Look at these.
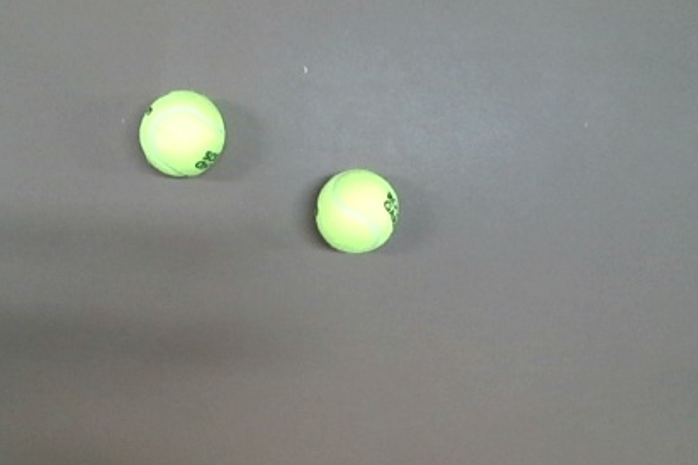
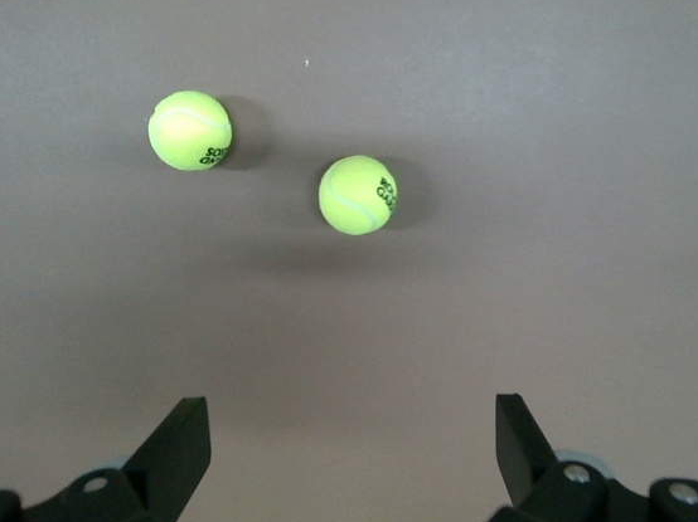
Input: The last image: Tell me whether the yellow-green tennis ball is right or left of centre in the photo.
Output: left
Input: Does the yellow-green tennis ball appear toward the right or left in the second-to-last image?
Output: left
